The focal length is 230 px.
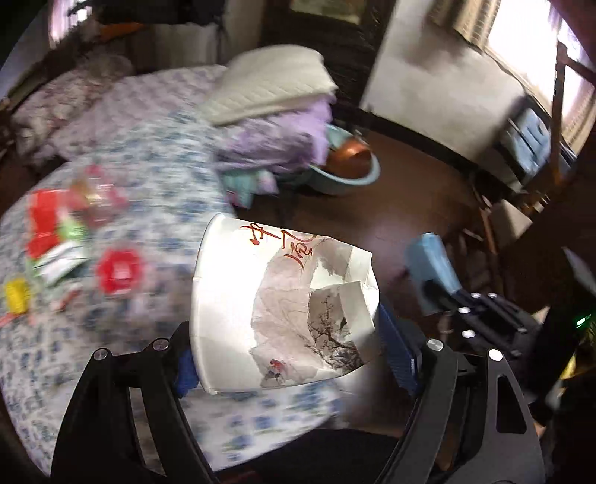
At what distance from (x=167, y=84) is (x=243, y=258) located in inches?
46.97

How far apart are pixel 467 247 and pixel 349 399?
0.591 metres

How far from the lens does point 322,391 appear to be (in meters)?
0.163

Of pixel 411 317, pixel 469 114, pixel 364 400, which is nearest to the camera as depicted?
pixel 364 400

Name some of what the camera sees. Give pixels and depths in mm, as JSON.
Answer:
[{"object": "red lid", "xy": [119, 270], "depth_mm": 153}, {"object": "floral tablecloth", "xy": [157, 209], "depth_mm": 222}, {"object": "crushed white paper cup", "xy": [276, 302], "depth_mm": 96}]

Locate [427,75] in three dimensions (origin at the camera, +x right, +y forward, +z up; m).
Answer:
(0.767, 0.939, 0.972)

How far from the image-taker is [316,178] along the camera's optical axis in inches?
33.77

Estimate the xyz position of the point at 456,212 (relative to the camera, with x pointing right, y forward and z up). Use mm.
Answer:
(922, 1105, 154)

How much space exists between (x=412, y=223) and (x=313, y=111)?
715mm

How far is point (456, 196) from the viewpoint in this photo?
46.91 inches

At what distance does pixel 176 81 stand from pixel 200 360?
1.218 meters

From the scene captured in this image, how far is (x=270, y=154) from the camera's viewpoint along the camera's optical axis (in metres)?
0.475

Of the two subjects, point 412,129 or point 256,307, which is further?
point 412,129

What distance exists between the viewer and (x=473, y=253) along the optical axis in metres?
0.535

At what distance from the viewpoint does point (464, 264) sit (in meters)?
0.526

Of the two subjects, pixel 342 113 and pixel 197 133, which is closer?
pixel 197 133

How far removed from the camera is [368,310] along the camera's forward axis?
0.098m

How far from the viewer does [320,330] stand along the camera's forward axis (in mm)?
95
